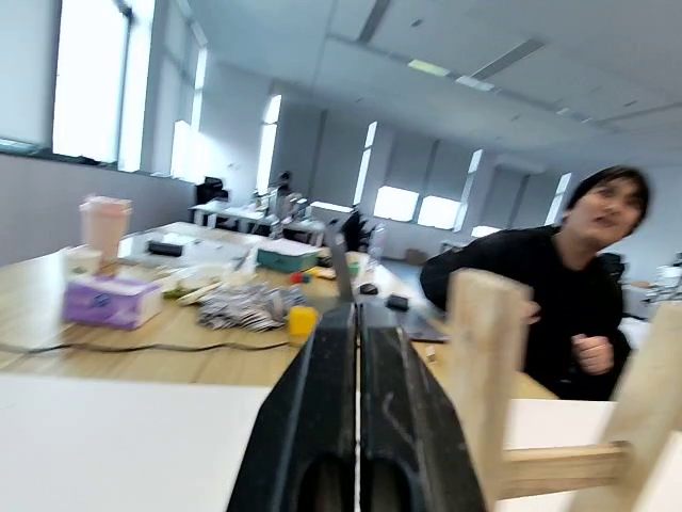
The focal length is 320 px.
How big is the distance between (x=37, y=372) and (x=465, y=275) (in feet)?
1.620

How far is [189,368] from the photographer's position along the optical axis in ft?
1.503

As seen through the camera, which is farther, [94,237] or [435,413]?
[94,237]

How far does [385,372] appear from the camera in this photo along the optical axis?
0.065 metres

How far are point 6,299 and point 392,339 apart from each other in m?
0.768

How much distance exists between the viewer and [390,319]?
0.266 ft

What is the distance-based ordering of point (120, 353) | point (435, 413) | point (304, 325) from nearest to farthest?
1. point (435, 413)
2. point (120, 353)
3. point (304, 325)

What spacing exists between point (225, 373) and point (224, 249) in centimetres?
77.6

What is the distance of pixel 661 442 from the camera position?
0.601 ft

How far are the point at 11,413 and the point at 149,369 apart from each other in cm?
14.1

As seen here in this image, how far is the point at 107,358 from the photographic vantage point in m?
0.440

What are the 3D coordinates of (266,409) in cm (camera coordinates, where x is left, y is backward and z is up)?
(1.6, -6.1, -2.4)

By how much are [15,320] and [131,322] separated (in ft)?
0.521

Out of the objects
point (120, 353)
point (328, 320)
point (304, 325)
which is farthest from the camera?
point (304, 325)

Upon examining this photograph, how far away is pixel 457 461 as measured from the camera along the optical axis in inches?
2.10

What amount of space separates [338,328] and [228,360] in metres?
0.474

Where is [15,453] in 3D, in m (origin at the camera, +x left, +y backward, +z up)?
(0.288, -0.270, -0.150)

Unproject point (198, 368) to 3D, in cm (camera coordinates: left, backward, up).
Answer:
(21.7, -46.3, -12.8)

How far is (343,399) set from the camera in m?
0.061

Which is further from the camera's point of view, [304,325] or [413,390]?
[304,325]

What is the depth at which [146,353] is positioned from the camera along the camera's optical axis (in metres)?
0.477

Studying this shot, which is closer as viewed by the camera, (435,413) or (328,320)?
(435,413)

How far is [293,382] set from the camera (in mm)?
64
